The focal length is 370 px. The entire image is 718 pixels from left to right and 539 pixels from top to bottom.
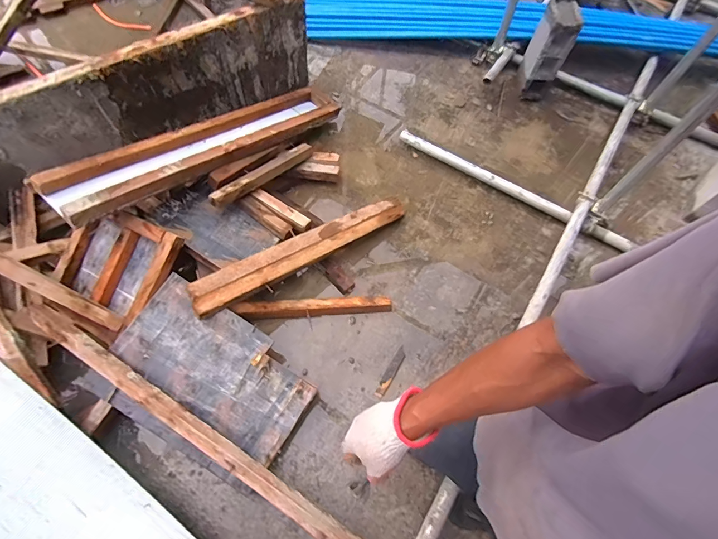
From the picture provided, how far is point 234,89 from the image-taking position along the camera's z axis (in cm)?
162.2

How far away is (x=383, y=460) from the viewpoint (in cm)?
46.7

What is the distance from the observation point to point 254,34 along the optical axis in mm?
1470

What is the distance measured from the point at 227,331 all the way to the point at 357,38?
5.771 ft

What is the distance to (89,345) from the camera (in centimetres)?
106.3

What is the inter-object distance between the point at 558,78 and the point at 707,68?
2.785 feet

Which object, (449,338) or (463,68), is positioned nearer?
(449,338)

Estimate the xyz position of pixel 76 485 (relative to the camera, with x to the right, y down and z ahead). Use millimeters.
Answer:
(-745, 570, 986)

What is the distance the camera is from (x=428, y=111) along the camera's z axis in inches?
74.69

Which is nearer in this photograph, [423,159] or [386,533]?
[386,533]

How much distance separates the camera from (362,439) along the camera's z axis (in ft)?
1.59

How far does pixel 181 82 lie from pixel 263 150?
39.4 centimetres

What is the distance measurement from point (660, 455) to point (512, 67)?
87.21 inches

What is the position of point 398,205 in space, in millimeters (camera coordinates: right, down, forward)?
(169, -271, 1585)

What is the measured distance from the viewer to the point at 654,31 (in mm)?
1946

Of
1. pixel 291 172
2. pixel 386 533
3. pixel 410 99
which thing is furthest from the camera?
pixel 410 99

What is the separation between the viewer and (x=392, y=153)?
177.1cm

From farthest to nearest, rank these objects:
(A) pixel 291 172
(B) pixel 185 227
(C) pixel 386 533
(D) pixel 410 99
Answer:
(D) pixel 410 99 → (A) pixel 291 172 → (B) pixel 185 227 → (C) pixel 386 533

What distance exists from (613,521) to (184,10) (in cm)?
282.6

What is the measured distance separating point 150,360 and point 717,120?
2.71 m

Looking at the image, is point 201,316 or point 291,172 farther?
point 291,172

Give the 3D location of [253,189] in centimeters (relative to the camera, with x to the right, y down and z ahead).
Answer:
(-39.5, -30.1, 140.5)

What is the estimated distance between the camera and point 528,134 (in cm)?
184.9
